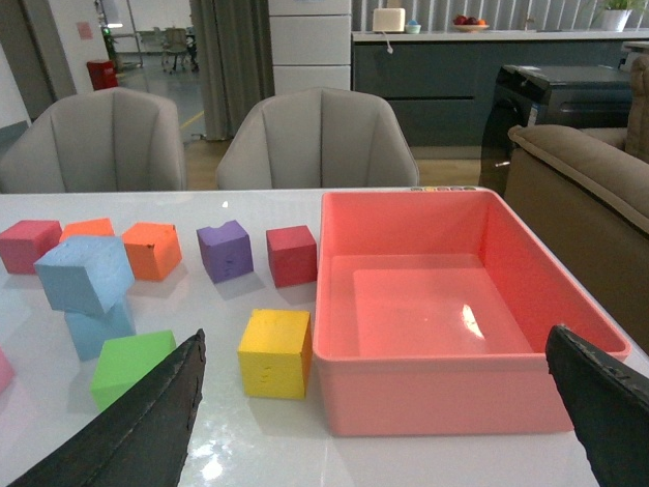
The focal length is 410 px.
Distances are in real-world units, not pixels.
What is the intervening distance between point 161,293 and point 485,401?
0.424m

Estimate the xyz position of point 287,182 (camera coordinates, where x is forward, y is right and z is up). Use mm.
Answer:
(1064, -96, 156)

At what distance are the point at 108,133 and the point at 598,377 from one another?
1.200 meters

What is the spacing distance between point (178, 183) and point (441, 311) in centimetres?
71.1

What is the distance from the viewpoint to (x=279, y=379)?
0.384m

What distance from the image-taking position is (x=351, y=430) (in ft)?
1.160

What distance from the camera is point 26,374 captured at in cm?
43.8

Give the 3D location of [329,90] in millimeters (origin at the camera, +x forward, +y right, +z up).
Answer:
(1054, 13, 390)

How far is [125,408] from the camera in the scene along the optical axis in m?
0.073

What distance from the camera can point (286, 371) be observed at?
0.378 metres

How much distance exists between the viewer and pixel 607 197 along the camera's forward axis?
1.145 meters

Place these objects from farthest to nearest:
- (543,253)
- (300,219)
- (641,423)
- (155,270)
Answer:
(300,219)
(155,270)
(543,253)
(641,423)

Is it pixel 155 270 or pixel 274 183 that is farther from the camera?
pixel 274 183

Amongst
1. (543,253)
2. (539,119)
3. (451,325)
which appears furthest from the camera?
(539,119)

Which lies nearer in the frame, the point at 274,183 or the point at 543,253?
the point at 543,253

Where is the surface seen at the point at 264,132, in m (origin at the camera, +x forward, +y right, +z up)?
(1.027, -0.149, 0.277)

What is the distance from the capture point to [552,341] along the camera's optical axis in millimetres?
97

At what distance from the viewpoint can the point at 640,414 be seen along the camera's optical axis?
72 millimetres

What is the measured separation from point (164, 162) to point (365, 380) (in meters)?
0.842

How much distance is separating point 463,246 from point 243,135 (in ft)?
2.004

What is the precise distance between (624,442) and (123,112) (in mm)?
1186

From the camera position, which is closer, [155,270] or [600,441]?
[600,441]

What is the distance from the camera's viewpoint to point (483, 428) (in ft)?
1.164
